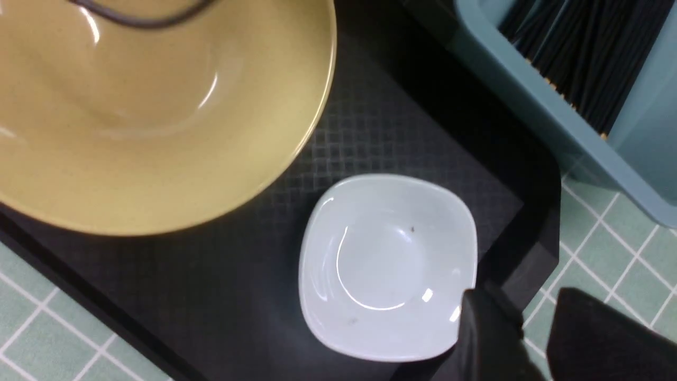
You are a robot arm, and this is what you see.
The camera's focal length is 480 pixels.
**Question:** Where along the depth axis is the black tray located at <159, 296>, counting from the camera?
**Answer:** About 33.2 centimetres

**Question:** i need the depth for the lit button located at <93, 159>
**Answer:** No lit button visible

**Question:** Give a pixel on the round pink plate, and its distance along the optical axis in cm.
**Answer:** No round pink plate in view

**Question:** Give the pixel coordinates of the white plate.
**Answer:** <386, 264>

